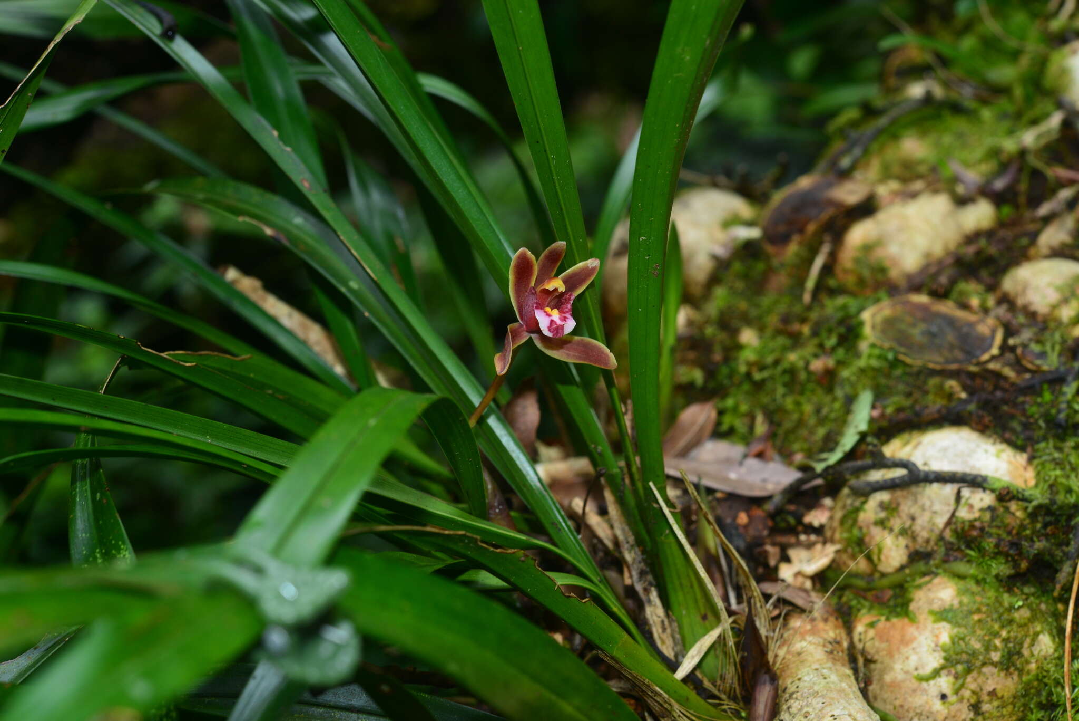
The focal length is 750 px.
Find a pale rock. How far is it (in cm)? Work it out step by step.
Position in the image: (922, 501)
Opposite edges: (835, 558), (1008, 445)
Apparent span = √((1008 − 835)² + (558 − 445)²) = 207 px
True span ≈ 9.2 cm
Depth = focal length × true span ÷ apparent span = 750 × 9.2 ÷ 207 = 33.3 cm
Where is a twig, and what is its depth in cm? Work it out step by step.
Position in the image: (893, 480)
Opposite edges: (768, 501), (1019, 487)
Apparent span = √((1019 − 768)² + (501 − 487)²) = 251 px
True span ≈ 11.1 cm
Depth = focal length × true span ÷ apparent span = 750 × 11.1 ÷ 251 = 33.2 cm
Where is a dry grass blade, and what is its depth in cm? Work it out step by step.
Position in the image: (711, 589)
Opposite edges: (653, 483), (735, 682)
Apparent span = √((735 − 653)² + (682 − 483)²) = 215 px
True span ≈ 8.8 cm
Depth = focal length × true span ÷ apparent span = 750 × 8.8 ÷ 215 = 30.7 cm
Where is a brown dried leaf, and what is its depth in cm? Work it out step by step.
Position in the image: (642, 583)
Opposite edges: (603, 483), (675, 656)
Apparent span = √((675 − 603)² + (656 − 483)²) = 187 px
True span ≈ 8.0 cm
Depth = focal length × true span ÷ apparent span = 750 × 8.0 ÷ 187 = 32.1 cm
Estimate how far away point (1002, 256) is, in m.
0.419
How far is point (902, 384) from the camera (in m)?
0.375
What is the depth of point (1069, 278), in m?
0.380
